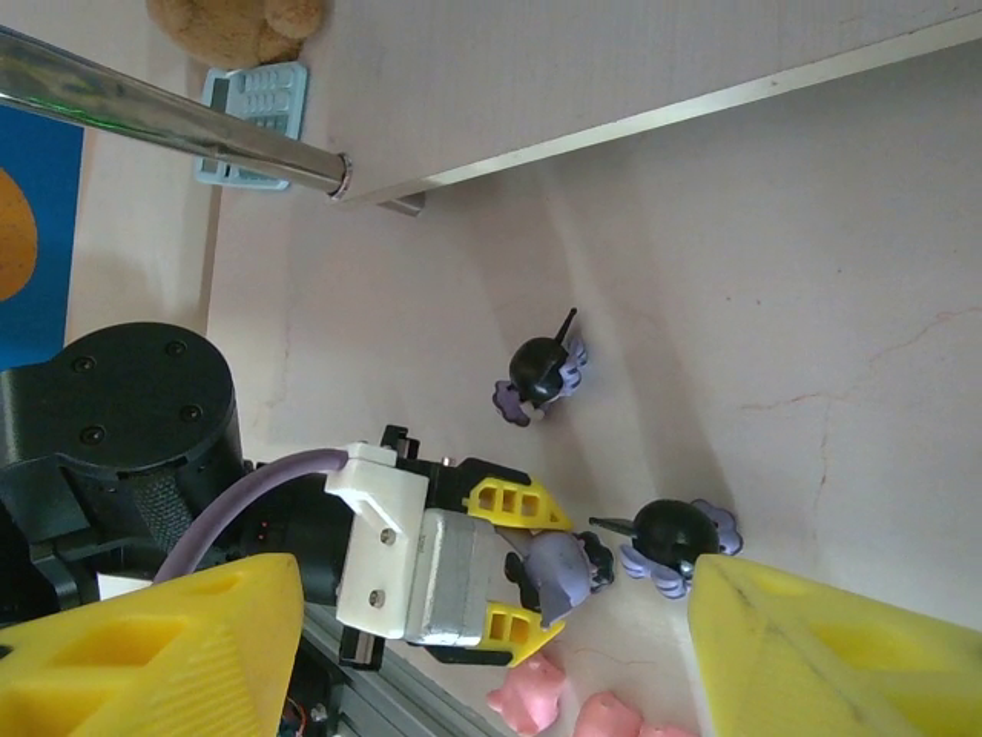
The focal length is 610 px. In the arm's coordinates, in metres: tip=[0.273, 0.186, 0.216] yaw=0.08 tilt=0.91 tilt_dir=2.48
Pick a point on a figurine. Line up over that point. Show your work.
Figurine: pixel (543, 369)
Where the gripper would land: (841, 489)
Offset right in the image ≈ -0.127 m
Offset up in the image ≈ 0.054 m
Image right, in the arm's axes = (cos(yaw), sin(yaw)) = (cos(0.08), sin(0.08)) = (0.997, 0.080)
Image up, in the arm's axes = (-sin(yaw), cos(yaw)) = (-0.080, 0.997)
Move = offset right × image right + offset up × image up = -0.127 × (0.997, 0.080) + 0.054 × (-0.080, 0.997) = (-0.131, 0.044) m
Goal = tip + move = (0.273, 0.186) + (-0.131, 0.044) = (0.142, 0.230) m
Distance to move = √((-0.131)² + 0.044²) = 0.138 m
Lined up before the move (within 0.02 m)? 0.138 ≥ 0.02, so no
